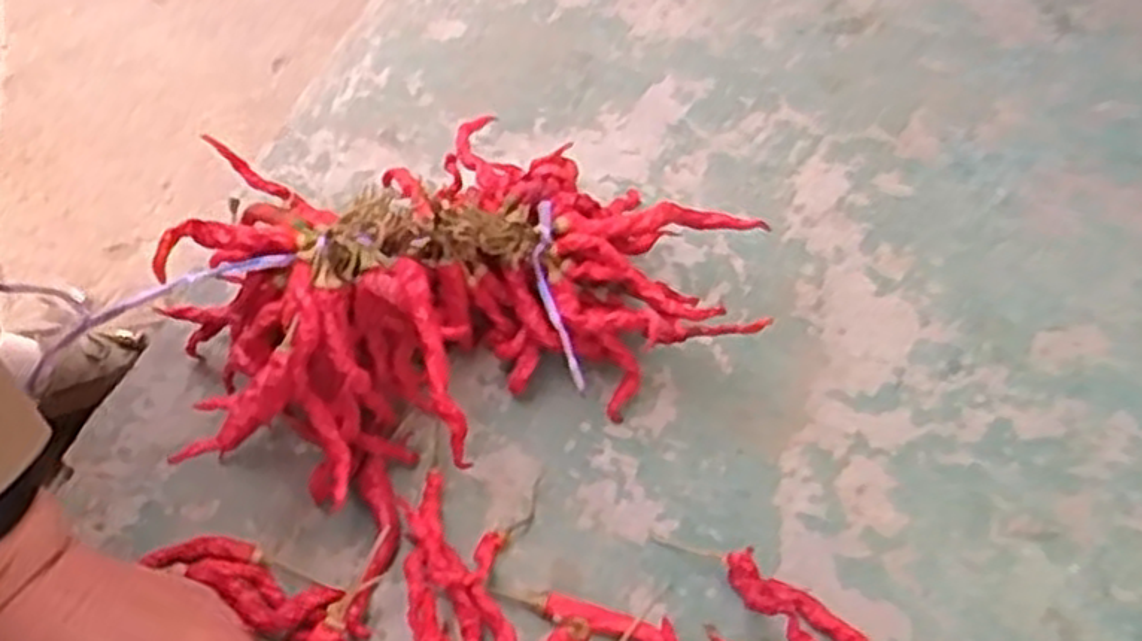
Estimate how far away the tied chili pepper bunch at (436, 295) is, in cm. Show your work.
Endpoints: (151, 268), (766, 226)
Real size: about 32.0 cm
Size in the image = sqrt((766 - 151)^2 + (268 - 226)^2) = 616 px
Focal length: about 1020 px
Depth = focal length * real size / size in the image = 1020 * 32.0 / 616 = 53.0 cm
